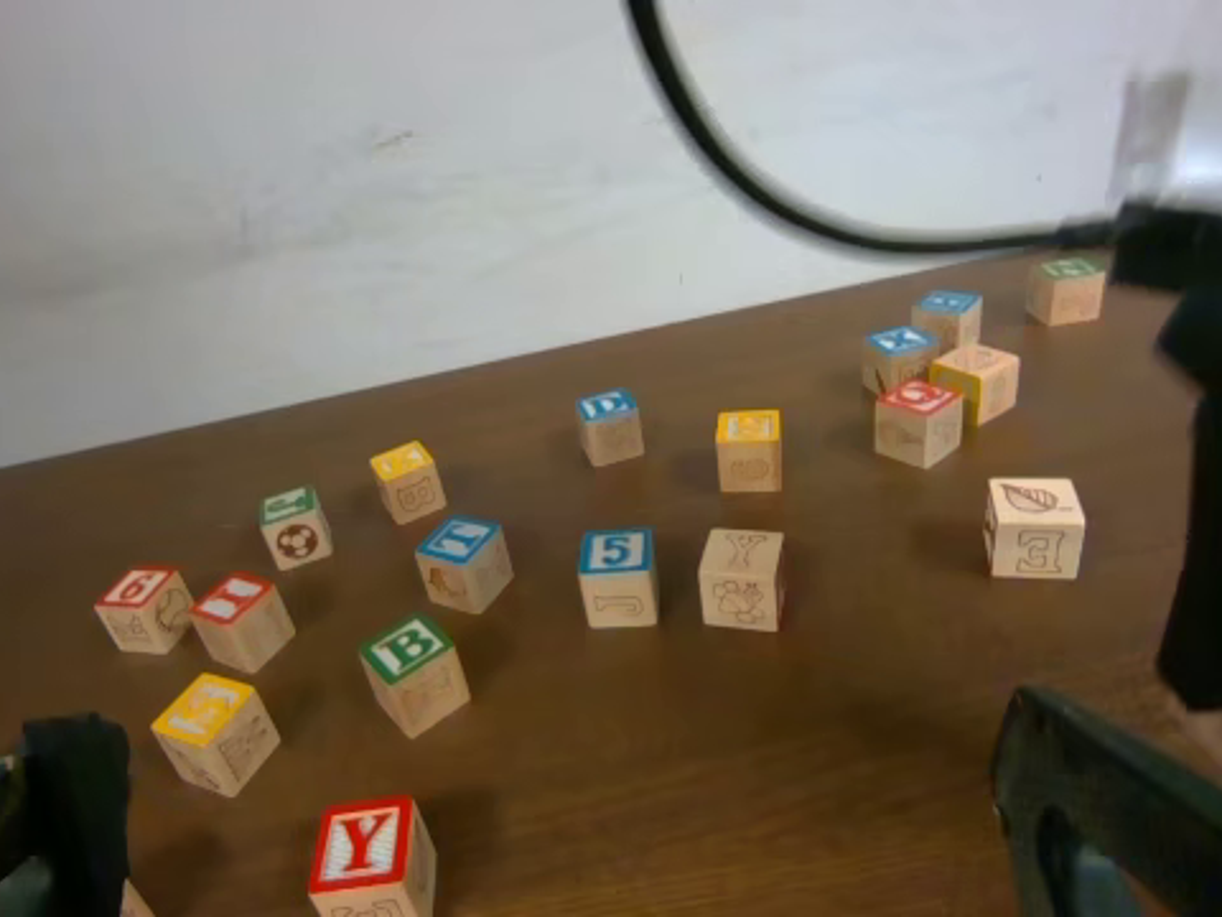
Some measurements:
[request] To carry something from the plain block at (1034, 510) over to the blue-lettered cube at (464, 559), which direction in the camera image does the arm travel, right or left?
[reply] Left
[request] Suppose the blue-lettered cube at (464, 559) and the plain block at (1034, 510) switched positions. On which side of the blue-lettered cube at (464, 559) would the plain block at (1034, 510) then be, right or left?
[reply] Left
